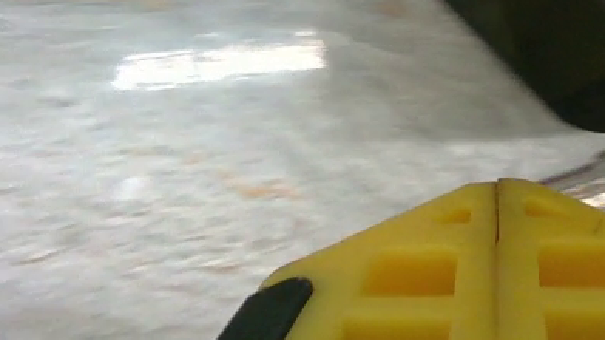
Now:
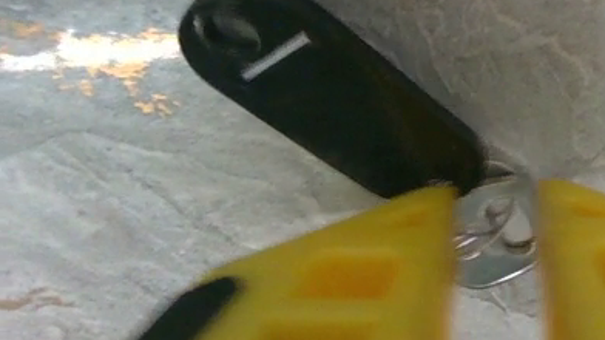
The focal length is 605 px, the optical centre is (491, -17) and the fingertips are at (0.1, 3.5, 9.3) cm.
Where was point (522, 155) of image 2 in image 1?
out of view
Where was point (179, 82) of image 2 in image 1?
out of view
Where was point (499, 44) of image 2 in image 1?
out of view
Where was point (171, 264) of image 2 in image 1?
[385, 164]
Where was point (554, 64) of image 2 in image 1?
out of view
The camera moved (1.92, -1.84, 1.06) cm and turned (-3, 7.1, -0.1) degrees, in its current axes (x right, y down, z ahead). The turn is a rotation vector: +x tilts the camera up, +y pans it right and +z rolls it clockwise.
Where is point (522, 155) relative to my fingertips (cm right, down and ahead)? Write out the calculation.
Same point in image 1: out of view, so can't triangulate
Estimated depth ≈ 9.8 cm
Right of the camera = (x - centre x) * depth / focal length = (522 - 491) * 9.8 / 605 = 0.5 cm
Down from the camera = (y - centre y) * depth / focal length = (155 - (-17)) * 9.8 / 605 = 2.8 cm
Offset = (right, down, depth) - fingertips = (0.5, 2.8, 9.8) - (0.1, 3.5, 9.3) = (0.4, -0.7, 0.5) cm
Between the fingers? maybe
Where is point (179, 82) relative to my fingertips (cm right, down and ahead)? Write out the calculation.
Same point in image 1: out of view, so can't triangulate
Estimated depth ≈ 8.3 cm
Right of the camera = (x - centre x) * depth / focal length = (179 - 491) * 8.3 / 605 = -4.3 cm
Down from the camera = (y - centre y) * depth / focal length = (82 - (-17)) * 8.3 / 605 = 1.4 cm
Offset = (right, down, depth) - fingertips = (-4.3, 1.4, 8.3) - (0.1, 3.5, 9.3) = (-4.4, -2.1, -1.0) cm
Between the fingers? no
